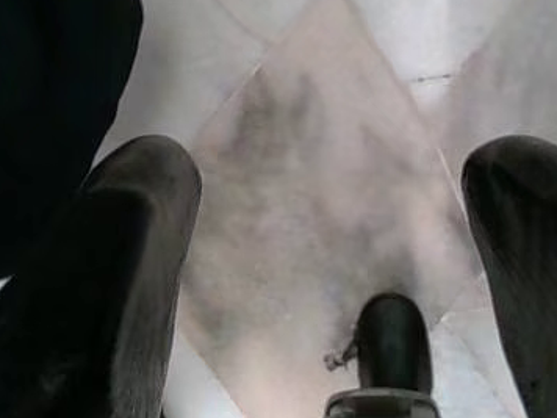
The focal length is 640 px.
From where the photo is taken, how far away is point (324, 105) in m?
0.650

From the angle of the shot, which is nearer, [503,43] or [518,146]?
[518,146]

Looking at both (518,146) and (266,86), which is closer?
(518,146)

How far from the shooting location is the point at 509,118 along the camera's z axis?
2.045 ft

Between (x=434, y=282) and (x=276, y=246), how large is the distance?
16.3 cm

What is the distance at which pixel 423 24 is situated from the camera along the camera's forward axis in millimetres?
633

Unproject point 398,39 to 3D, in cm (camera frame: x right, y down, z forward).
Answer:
(12.2, -17.3, 63.7)

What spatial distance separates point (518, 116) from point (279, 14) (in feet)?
0.871

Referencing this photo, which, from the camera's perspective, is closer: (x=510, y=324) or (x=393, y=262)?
(x=510, y=324)

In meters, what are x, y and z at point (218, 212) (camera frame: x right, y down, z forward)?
(-0.065, 0.003, 0.672)

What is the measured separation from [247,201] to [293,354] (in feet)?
0.542

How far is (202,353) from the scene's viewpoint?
680mm

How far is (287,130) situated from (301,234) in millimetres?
109

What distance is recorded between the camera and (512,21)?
0.620m

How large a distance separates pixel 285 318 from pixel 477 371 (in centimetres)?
19.6

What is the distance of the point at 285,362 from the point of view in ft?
2.180

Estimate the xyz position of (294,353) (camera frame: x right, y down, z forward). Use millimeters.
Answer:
(16, 148, 662)

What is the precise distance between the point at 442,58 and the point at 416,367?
0.989ft

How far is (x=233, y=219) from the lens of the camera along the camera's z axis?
26.36 inches

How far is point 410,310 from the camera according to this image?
0.627 m

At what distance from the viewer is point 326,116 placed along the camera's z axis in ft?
2.135
